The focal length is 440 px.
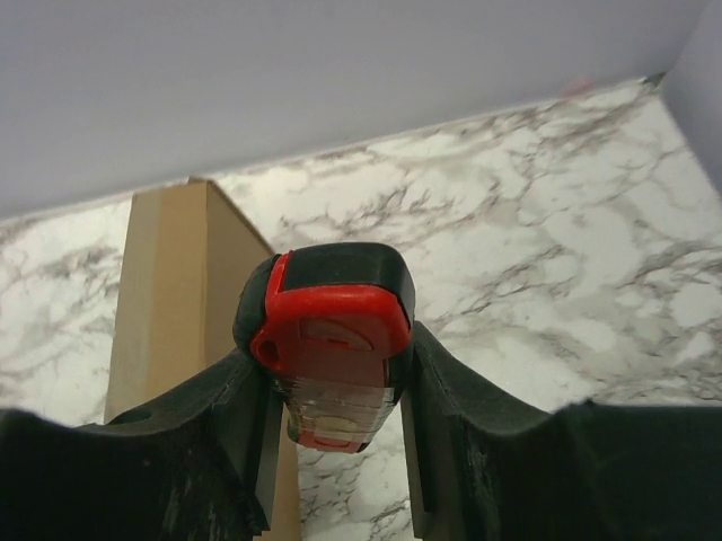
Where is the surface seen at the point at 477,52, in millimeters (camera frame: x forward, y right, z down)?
(465, 120, -235)

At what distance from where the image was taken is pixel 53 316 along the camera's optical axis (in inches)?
19.93

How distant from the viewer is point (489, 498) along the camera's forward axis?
0.164 ft

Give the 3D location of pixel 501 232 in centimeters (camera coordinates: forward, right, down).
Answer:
(47.1, 14.6, -4.4)

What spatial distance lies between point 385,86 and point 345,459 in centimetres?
38.7

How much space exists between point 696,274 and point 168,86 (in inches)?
21.86

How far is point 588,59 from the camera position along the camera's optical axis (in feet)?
1.62

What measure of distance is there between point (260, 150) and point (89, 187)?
8.85 inches

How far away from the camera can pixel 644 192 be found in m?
0.47

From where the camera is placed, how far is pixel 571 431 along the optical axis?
0.105 ft

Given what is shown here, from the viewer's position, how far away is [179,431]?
63 millimetres

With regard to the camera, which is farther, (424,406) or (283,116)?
(283,116)

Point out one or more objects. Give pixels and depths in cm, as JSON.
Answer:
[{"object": "red-and-black utility knife", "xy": [333, 327], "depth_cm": 8.0}]

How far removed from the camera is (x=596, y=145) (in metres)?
0.50

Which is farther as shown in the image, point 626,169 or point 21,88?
point 626,169

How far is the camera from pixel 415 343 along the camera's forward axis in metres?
0.12

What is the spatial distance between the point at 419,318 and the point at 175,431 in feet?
1.29

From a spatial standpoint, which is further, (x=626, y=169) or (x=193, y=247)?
(x=626, y=169)
